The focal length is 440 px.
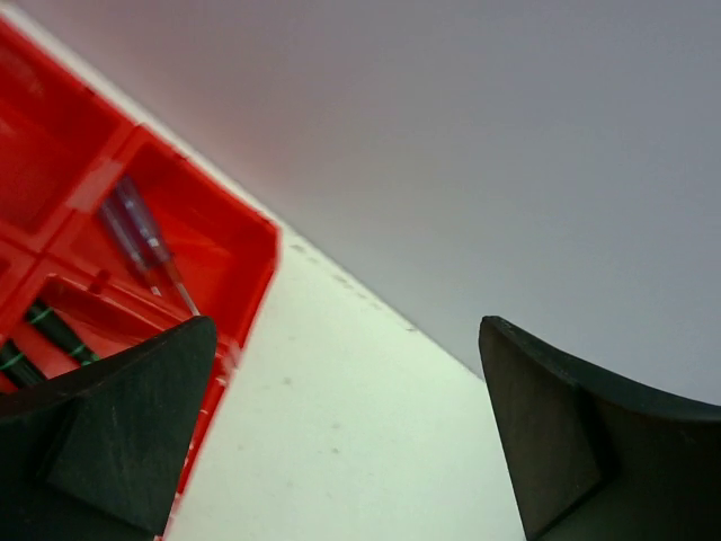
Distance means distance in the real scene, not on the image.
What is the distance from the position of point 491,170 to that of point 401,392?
333 mm

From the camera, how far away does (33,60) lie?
0.881 feet

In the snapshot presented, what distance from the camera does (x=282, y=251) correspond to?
48.6cm

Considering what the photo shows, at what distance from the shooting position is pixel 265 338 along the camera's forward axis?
17.73 inches

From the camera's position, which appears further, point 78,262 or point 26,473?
point 78,262

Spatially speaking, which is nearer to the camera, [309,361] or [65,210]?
[65,210]

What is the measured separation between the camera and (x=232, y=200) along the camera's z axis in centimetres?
36.0

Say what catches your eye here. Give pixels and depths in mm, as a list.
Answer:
- blue-red screwdriver (139, 237): 359 mm
- tray (242, 241): 408 mm

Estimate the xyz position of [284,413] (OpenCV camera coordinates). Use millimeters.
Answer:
(-81, 140, 451)

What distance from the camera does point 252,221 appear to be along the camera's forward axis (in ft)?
1.232

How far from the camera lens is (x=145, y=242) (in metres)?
0.362

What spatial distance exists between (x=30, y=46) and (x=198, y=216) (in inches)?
6.32

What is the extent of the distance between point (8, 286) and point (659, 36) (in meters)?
0.406

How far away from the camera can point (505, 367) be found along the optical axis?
0.124m

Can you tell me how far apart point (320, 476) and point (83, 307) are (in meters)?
0.300

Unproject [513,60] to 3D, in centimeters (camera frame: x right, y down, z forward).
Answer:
(10.1, -14.5, 29.4)

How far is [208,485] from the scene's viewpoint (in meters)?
0.382

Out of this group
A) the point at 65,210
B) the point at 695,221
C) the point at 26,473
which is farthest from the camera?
the point at 695,221
